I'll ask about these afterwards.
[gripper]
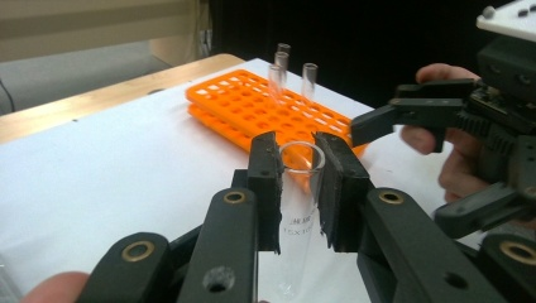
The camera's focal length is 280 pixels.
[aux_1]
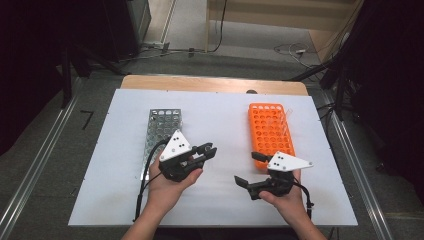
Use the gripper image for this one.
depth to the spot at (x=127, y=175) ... 31.1 centimeters.
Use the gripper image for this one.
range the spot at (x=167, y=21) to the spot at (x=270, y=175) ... 181.5 centimeters.
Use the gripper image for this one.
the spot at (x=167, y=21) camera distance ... 160.9 centimeters.
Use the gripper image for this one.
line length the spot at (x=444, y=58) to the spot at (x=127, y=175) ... 99.7 centimeters.
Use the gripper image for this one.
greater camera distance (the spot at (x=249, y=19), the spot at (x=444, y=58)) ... The spot at (x=249, y=19).
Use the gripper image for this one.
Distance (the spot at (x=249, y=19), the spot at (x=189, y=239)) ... 146.0 centimeters.
